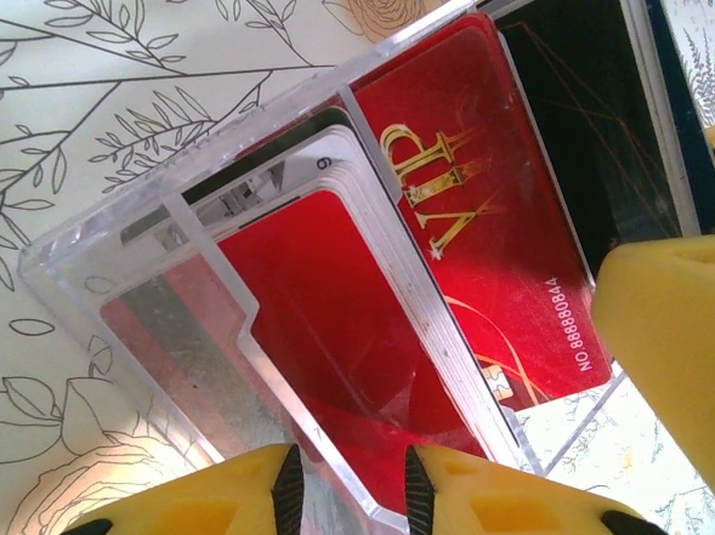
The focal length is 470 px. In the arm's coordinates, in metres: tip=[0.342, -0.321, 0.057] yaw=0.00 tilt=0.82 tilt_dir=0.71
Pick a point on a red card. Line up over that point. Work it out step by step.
Red card: at (480, 206)
Where the gripper would land: (341, 459)
Gap right in the picture ≈ 0.020 m
Gap up in the picture ≈ 0.051 m
Picture right, in the arm's axes = (cos(yaw), sin(yaw)) = (cos(0.00), sin(0.00)) = (1.000, 0.000)
Picture up, in the arm's axes = (-sin(yaw), cos(yaw)) = (0.000, 1.000)
Move = gap right × picture right + gap up × picture up = 0.020 × (1.000, 0.000) + 0.051 × (0.000, 1.000) = (0.020, 0.051) m
Target = tip + move = (0.342, -0.321) + (0.020, 0.051) = (0.362, -0.270) m
Distance to move = √(0.020² + 0.051²) = 0.055 m
Already lined up (within 0.02 m)? 0.055 ≥ 0.02, so no
